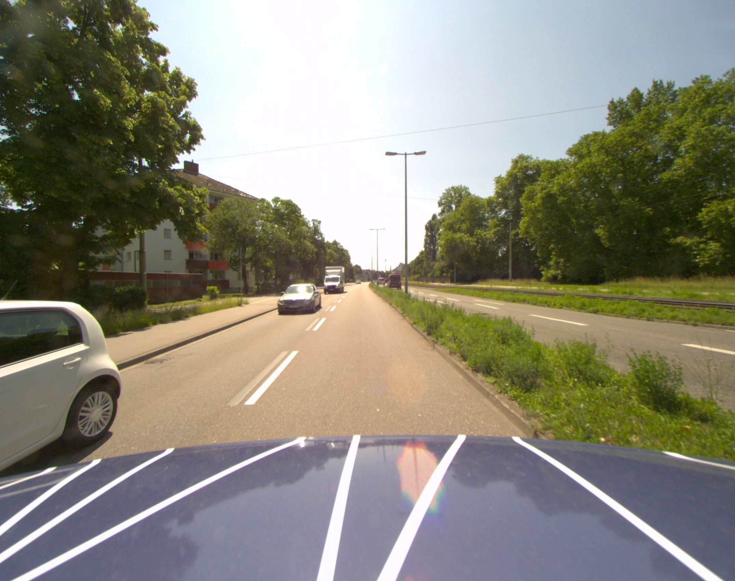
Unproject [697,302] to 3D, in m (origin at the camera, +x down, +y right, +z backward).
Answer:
(0.66, 18.33, -18.00)

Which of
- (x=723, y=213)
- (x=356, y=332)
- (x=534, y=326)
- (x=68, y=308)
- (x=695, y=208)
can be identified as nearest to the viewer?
(x=356, y=332)

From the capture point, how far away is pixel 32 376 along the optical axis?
256cm

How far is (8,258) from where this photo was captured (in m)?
8.96

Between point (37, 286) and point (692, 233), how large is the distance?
5064 centimetres

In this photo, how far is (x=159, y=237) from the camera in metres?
37.1

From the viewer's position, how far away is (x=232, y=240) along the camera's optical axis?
29.6m

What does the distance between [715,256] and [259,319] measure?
40.5m

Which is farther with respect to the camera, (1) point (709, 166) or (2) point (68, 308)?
(1) point (709, 166)

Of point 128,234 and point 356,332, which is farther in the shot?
point 128,234

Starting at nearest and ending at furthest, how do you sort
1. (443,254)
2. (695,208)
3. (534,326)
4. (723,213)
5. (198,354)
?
(198,354)
(534,326)
(723,213)
(695,208)
(443,254)

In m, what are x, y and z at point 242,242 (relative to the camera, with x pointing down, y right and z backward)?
(-4.82, -12.50, -30.32)

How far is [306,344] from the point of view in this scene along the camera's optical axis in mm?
8334

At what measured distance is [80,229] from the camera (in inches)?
562

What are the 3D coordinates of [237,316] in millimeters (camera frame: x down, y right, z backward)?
(1190, -6092, -14346)

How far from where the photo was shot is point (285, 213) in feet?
124

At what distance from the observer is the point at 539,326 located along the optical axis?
1069 centimetres

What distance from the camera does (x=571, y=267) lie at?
44948 millimetres

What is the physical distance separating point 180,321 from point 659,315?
59.8 ft

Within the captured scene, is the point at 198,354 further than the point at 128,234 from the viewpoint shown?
No

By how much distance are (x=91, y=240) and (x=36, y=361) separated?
16269mm

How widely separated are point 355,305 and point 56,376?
17.5 m

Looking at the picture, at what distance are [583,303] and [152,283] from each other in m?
26.7
